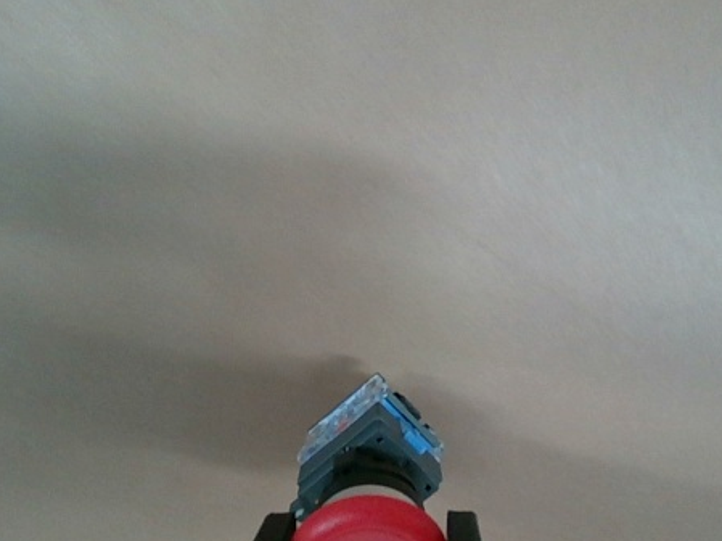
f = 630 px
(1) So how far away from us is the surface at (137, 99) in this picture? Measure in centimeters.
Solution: Approximately 21.4 cm.
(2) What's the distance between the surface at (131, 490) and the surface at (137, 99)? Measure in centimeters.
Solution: Approximately 14.1 cm.
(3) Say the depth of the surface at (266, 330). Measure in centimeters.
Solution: The camera is 22.5 cm from the surface at (266, 330).
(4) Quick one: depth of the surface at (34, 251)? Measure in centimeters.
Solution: It's roughly 22.3 cm from the lens.
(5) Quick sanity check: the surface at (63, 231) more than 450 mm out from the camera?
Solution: no
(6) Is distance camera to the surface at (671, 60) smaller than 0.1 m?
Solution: no
